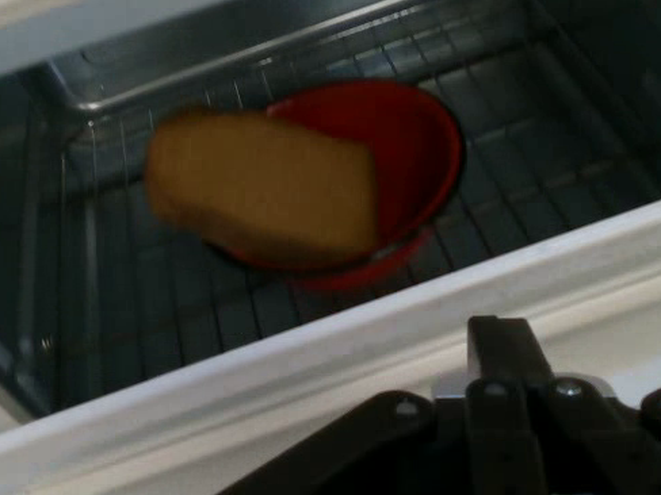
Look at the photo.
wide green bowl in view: no
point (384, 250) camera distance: 17 inches
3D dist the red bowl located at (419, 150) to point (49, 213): 10 inches
